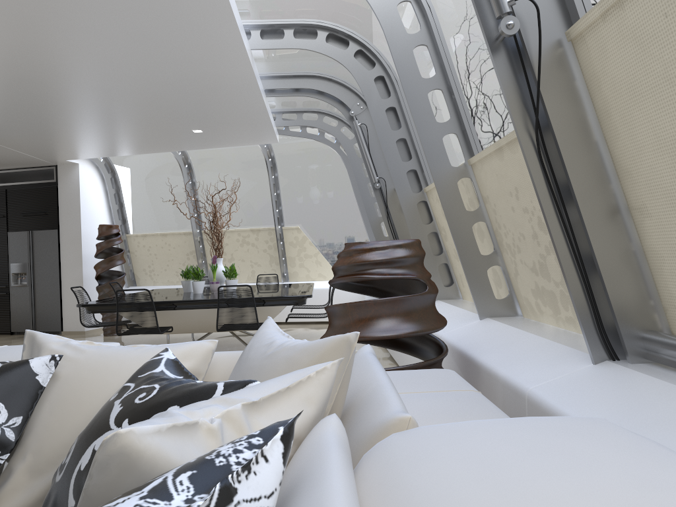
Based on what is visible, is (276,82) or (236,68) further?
(276,82)

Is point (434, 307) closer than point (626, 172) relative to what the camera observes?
No

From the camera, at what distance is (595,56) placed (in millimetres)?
1950

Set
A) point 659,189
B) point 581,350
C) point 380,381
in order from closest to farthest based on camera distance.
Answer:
point 380,381
point 659,189
point 581,350

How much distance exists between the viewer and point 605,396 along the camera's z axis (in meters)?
1.87

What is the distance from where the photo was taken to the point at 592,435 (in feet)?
3.12

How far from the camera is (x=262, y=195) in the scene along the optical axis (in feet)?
34.1

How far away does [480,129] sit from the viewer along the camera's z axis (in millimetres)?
3483

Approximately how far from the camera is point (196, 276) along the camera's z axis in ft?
24.1

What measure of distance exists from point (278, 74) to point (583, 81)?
498 cm

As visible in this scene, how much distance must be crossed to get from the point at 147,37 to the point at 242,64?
0.93 m

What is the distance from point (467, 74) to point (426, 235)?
204cm

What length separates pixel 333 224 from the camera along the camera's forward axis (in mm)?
10276

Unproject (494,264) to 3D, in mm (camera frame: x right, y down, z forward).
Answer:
(997, 69, 3723)

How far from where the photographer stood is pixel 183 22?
13.9 feet

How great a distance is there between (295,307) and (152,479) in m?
7.56

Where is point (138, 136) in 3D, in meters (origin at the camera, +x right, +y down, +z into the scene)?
(-2.73, -1.60, 7.99)

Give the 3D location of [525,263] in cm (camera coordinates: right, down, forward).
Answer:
(106, 6, 330)

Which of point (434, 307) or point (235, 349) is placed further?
point (235, 349)

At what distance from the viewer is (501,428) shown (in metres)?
1.02

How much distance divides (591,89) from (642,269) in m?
0.66

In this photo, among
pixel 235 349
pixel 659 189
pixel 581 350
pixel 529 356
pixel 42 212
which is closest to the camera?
pixel 659 189

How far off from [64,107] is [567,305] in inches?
226
